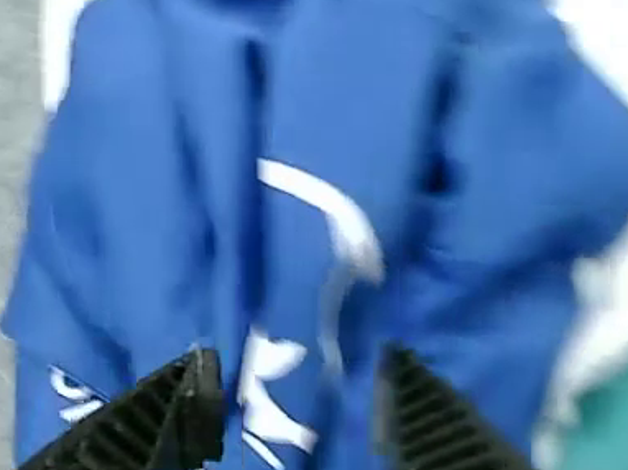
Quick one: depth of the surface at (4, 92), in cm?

around 27.6 cm

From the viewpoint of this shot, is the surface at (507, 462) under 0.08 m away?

no

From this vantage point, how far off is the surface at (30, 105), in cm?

around 27.3 cm

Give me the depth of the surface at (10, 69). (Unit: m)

around 0.279 m

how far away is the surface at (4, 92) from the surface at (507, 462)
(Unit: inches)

around 9.5 in

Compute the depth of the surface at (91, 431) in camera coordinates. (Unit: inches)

around 4.0 in

